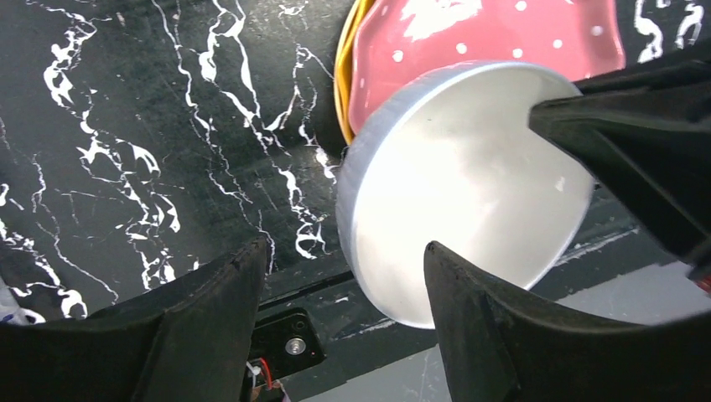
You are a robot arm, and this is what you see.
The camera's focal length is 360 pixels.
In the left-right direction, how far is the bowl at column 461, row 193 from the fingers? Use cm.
right 6.1 centimeters
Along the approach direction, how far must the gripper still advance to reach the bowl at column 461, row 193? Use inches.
1.7 inches
